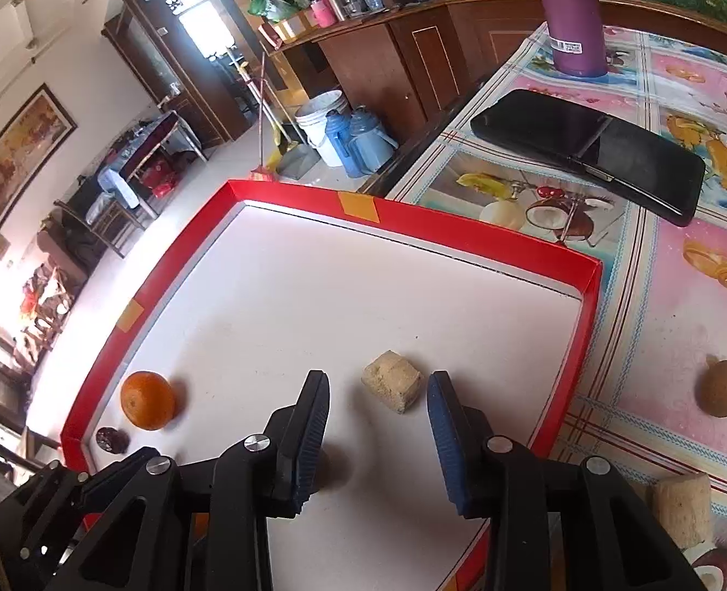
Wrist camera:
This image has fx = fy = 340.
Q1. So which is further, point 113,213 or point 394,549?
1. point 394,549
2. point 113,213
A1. 2. point 113,213

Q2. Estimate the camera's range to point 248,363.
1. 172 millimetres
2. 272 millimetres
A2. 1. 172 millimetres

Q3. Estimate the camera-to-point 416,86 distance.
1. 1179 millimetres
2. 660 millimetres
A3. 1. 1179 millimetres

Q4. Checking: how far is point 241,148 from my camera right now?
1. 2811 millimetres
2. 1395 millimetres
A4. 1. 2811 millimetres

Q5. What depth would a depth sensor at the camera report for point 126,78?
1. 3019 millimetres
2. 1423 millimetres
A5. 1. 3019 millimetres

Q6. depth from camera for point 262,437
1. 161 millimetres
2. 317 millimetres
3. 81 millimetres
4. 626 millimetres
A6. 3. 81 millimetres

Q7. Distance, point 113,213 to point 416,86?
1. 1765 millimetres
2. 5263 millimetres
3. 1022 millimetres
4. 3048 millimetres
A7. 4. 3048 millimetres

